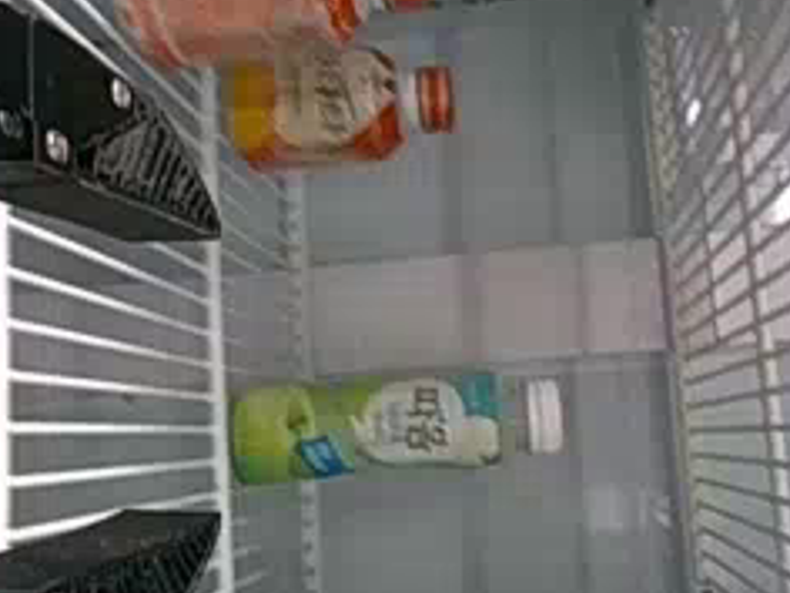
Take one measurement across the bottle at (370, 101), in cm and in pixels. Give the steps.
Actual size ~ 13.0 cm
Edge pixels: (225, 114), (452, 94)
Apparent size = sqrt((452 - 225)**2 + (114 - 94)**2) = 228 px
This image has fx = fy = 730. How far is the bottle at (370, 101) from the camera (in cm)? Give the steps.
Distance = focal length * actual size / apparent size = 730 * 13.0 / 228 = 41.6 cm
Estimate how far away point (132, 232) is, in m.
0.166
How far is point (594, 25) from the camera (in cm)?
56.2
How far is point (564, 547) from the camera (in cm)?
54.2
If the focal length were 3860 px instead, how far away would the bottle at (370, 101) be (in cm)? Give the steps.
Distance = focal length * actual size / apparent size = 3860 * 13.0 / 228 = 220.1 cm
